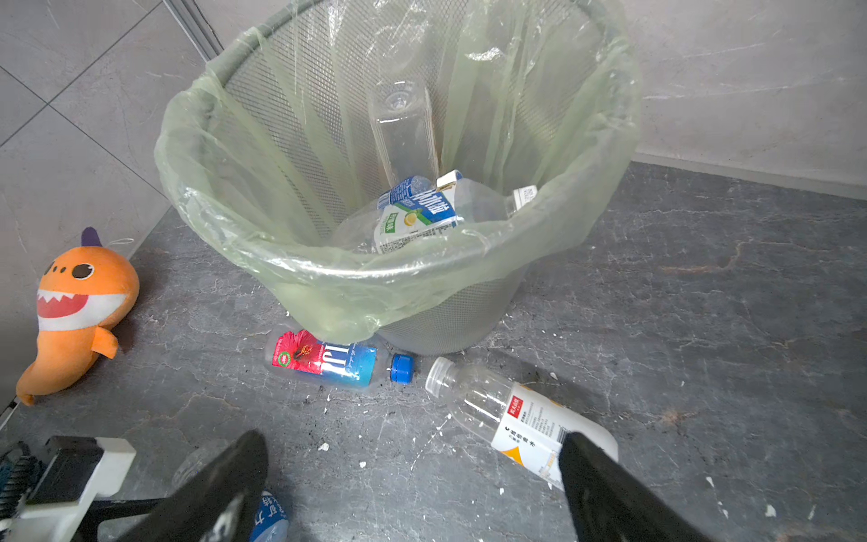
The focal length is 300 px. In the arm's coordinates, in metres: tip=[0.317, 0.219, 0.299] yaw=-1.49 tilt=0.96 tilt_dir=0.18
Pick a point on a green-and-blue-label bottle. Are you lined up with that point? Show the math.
Green-and-blue-label bottle: pixel (417, 211)
Where the gripper would land, going straight down: (454, 446)
Error right in the picture: about -0.014 m
Error up in the picture: about 0.153 m
Picture right, in the arm's axes = (cos(yaw), sin(yaw)) = (cos(-1.49), sin(-1.49)) = (0.081, -0.997)
Picture up, in the arm's axes = (-sin(yaw), cos(yaw)) = (0.997, 0.081)
Move = error right * picture right + error up * picture up = -0.014 * (0.081, -0.997) + 0.153 * (0.997, 0.081) = (0.151, 0.026) m
Target = tip + move = (0.317, 0.219) + (0.151, 0.026) = (0.468, 0.245) m
Length of the move = sqrt(0.151^2 + 0.026^2) = 0.153 m
Lined up (within 0.02 m)? 0.153 >= 0.02, so no
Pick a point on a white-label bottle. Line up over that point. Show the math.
White-label bottle: pixel (521, 413)
Where the gripper would land, going straight down: (454, 446)
Error right in the picture: about 0.068 m
Error up in the picture: about 0.028 m
Picture right, in the arm's axes = (cos(yaw), sin(yaw)) = (cos(-1.49), sin(-1.49)) = (0.081, -0.997)
Picture up, in the arm's axes = (-sin(yaw), cos(yaw)) = (0.997, 0.081)
Move = error right * picture right + error up * picture up = 0.068 * (0.081, -0.997) + 0.028 * (0.997, 0.081) = (0.033, -0.066) m
Target = tip + move = (0.317, 0.219) + (0.033, -0.066) = (0.350, 0.153) m
Length of the move = sqrt(0.033^2 + (-0.066)^2) = 0.074 m
Lined up to begin with (within 0.02 m)? 0.074 >= 0.02, so no
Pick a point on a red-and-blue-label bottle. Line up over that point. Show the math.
Red-and-blue-label bottle: pixel (329, 358)
Where the gripper would land, going straight down: (454, 446)
Error right in the picture: about -0.134 m
Error up in the picture: about 0.081 m
Picture right, in the arm's axes = (cos(yaw), sin(yaw)) = (cos(-1.49), sin(-1.49)) = (0.081, -0.997)
Picture up, in the arm's axes = (-sin(yaw), cos(yaw)) = (0.997, 0.081)
Move = error right * picture right + error up * picture up = -0.134 * (0.081, -0.997) + 0.081 * (0.997, 0.081) = (0.070, 0.140) m
Target = tip + move = (0.317, 0.219) + (0.070, 0.140) = (0.387, 0.359) m
Length of the move = sqrt(0.070^2 + 0.140^2) = 0.157 m
Lined up to begin with (within 0.02 m)? 0.157 >= 0.02, so no
